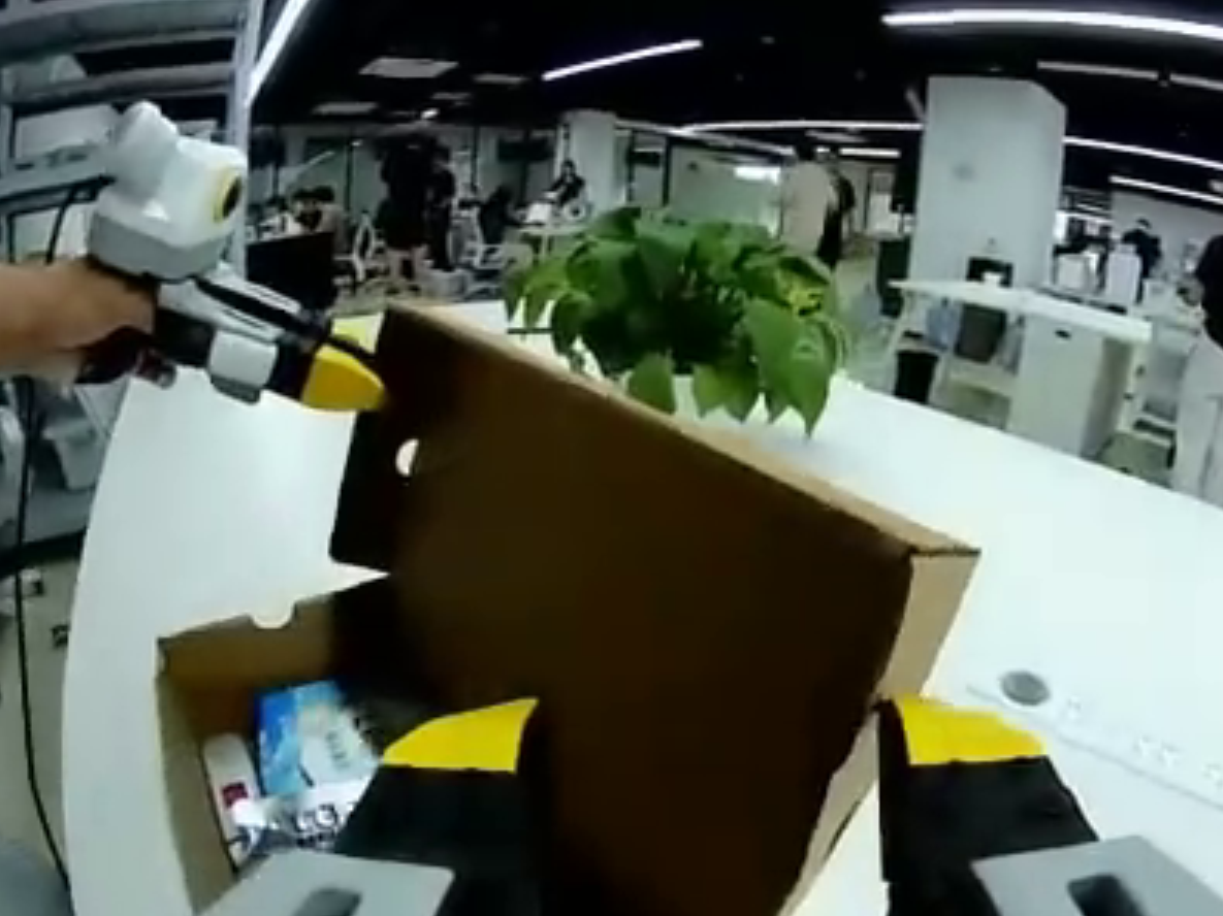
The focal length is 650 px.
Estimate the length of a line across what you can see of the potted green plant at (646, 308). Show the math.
Real size: about 37.2 cm
Endpoints: (505, 288), (843, 336)
Apparent size = sqrt((843 - 505)^2 + (336 - 288)^2) = 341 px
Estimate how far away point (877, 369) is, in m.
4.19
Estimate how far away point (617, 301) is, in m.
0.60
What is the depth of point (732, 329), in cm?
62.9
